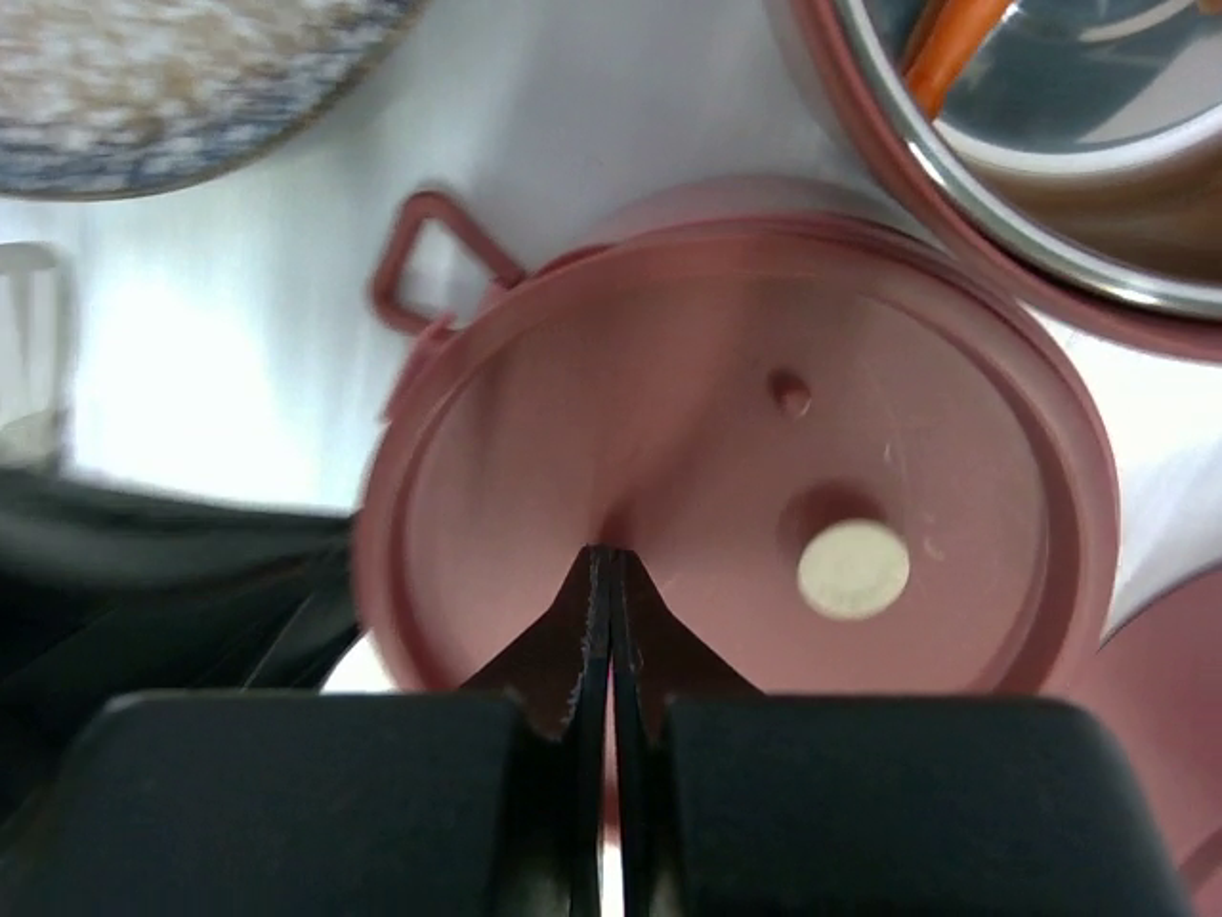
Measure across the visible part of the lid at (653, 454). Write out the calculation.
Real size: about 14.0 cm
Edge pixels: (377, 454), (1108, 454)
Apparent size = 1108 - 377 = 731 px
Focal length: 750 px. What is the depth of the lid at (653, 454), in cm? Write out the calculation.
Distance = focal length * real size / apparent size = 750 * 14.0 / 731 = 14.4 cm
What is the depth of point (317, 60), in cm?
16.3
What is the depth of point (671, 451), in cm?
14.8
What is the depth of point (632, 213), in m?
0.18
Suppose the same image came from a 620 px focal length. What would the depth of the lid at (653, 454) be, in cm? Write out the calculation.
Distance = focal length * real size / apparent size = 620 * 14.0 / 731 = 11.9 cm
